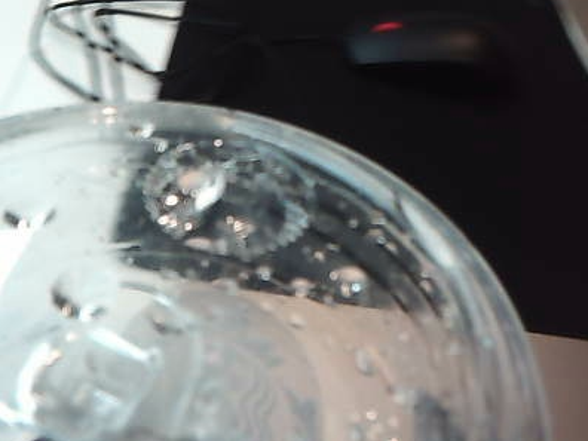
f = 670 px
[request] Which side of the fingers is the mouse near x=428, y=42 on, and how far over? (in centimetres)
[reply] 12.8 right
[request] Tell me whether the jaws would still fall short of the mouse near x=428, y=42 once pushed 14 centimeters along their axis. True or false?
[reply] true
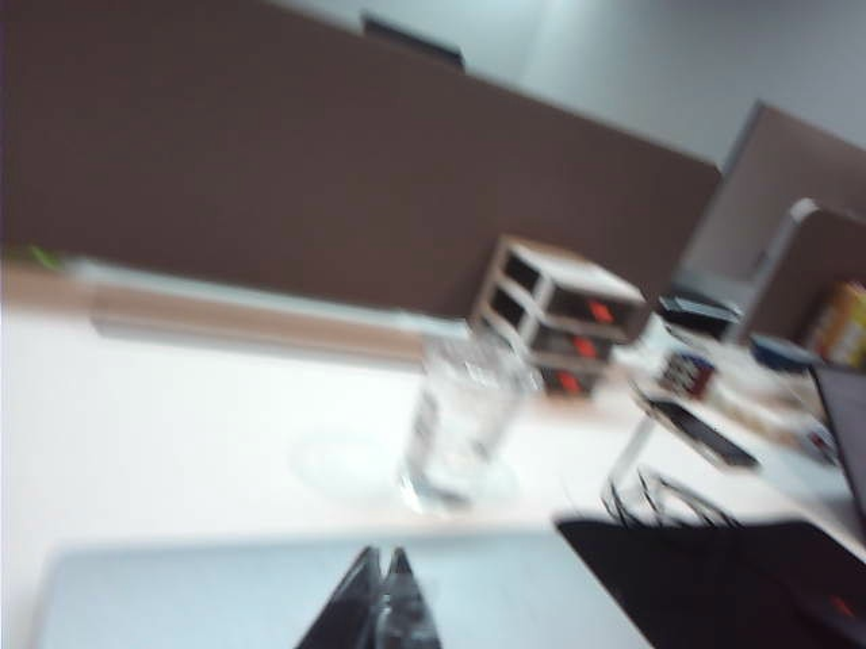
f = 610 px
[request] Which side of the fingers is the laptop lid near x=203, y=601 on, and how far over? (in centimetres)
[reply] 11.0 left
[request] Tell me whether the jaws would still fall short of the cup near x=462, y=422 once pushed 50 centimeters along their axis. True or false?
[reply] false
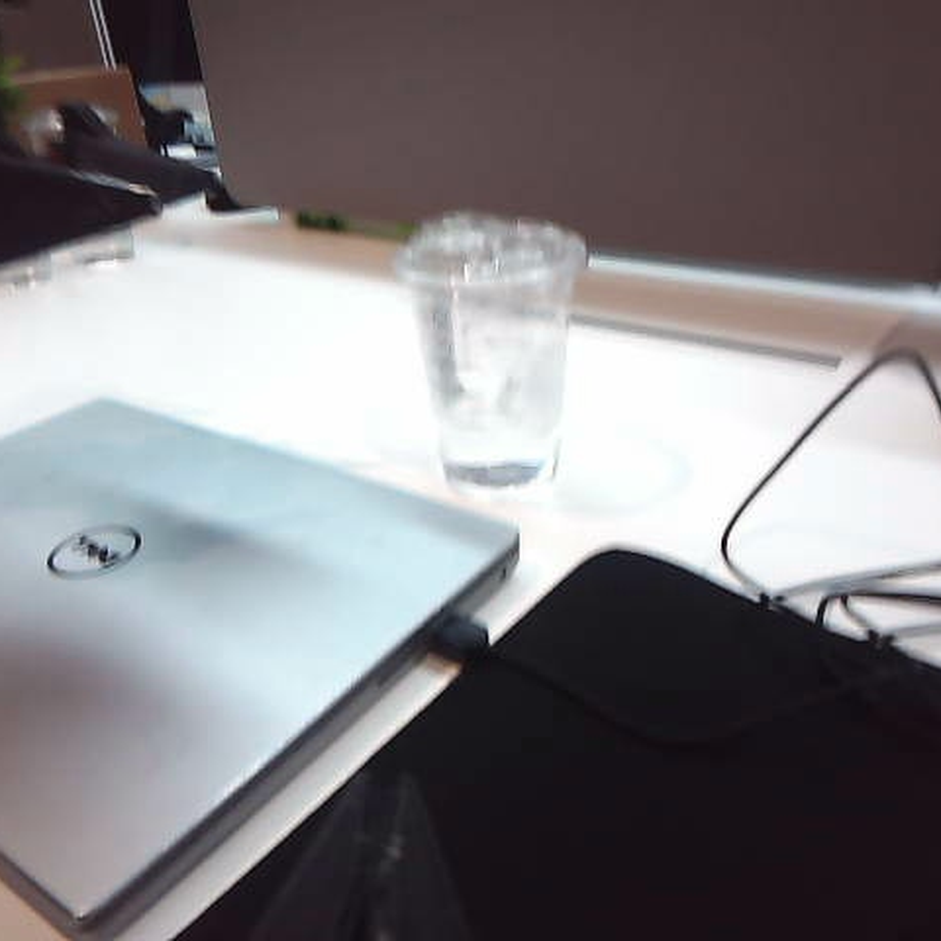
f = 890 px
[request] Which side of the fingers is the cup on, and how far over? (in centimetres)
[reply] 1.5 right
[request] Tell me whether the jaws would still fall short of the cup once pushed 80 centimeters along their axis. True or false?
[reply] false
